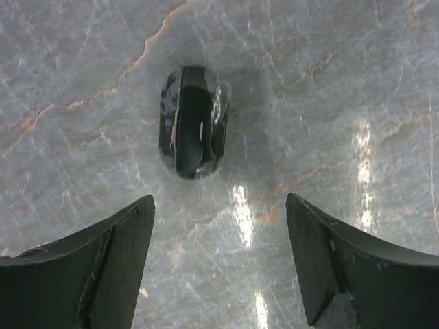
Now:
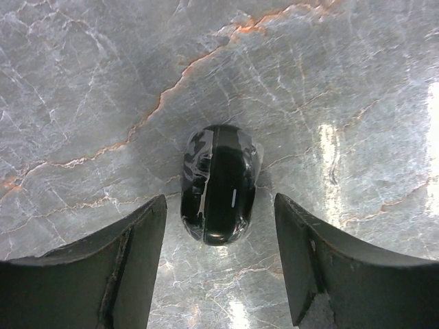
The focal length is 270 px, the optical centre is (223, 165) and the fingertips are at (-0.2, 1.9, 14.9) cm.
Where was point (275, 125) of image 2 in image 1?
[246, 70]
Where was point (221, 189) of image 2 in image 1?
[189, 122]
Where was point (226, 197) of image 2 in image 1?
[195, 128]
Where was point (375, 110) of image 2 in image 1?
[343, 53]
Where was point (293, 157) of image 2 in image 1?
[264, 101]
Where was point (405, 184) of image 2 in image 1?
[377, 131]
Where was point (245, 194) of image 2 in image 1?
[211, 127]
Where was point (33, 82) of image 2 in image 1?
[42, 32]
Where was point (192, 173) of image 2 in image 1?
[165, 106]
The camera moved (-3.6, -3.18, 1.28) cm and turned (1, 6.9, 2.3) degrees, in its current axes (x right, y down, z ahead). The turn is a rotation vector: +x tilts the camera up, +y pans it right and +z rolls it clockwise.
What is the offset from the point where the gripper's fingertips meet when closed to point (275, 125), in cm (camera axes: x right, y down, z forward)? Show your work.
In image 1: (246, 70)
Lens distortion: small
Corrected for the turn = (246, 70) rotated by (-1, -6.9, -2.3) degrees = (210, 75)
Disparity in x = 210 - 275 = -65 px
Pixels from centre = 210 - 223 = -13 px
Depth = (focal length * move right - pixels from centre * move ahead) / disparity = (270 * (-3.6) - (-13) * 1.28) / (-65) = (-972 - (-16.64)) / (-65) = -955.36 / (-65) = 14.7 cm
Right of the camera = (x - centre x) * depth / focal length = (275 - 223) * 14.7 / 270 = 2.8 cm
Down from the camera = (y - centre y) * depth / focal length = (125 - 165) * 14.7 / 270 = -2.2 cm
From the fingertips = (right, down, depth) - fingertips = (2.8, -2.2, 14.7) - (-0.2, 1.9, 14.9) = (3.0, -4.1, -0.2) cm
If I closed now, would that point be between the fingertips? no
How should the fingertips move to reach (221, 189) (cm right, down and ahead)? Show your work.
In image 1: (189, 122)
Lens distortion: small
Corrected for the turn = (189, 122) rotated by (-1, -6.9, -2.3) degrees = (154, 128)
Disparity in x = 154 - 221 = -67 px
Pixels from centre = 154 - 223 = -69 px
Depth = (focal length * move right - pixels from centre * move ahead) / disparity = (270 * (-3.6) - (-69) * 1.28) / (-67) = (-972 - (-88.32)) / (-67) = -883.68 / (-67) = 13.2 cm
Right of the camera = (x - centre x) * depth / focal length = (221 - 223) * 13.2 / 270 = -0.1 cm
Down from the camera = (y - centre y) * depth / focal length = (189 - 165) * 13.2 / 270 = 1.2 cm
From the fingertips = (right, down, depth) - fingertips = (-0.1, 1.2, 13.2) - (-0.2, 1.9, 14.9) = (0.1, -0.7, -1.7) cm
If I closed now, would that point be between the fingertips? maybe
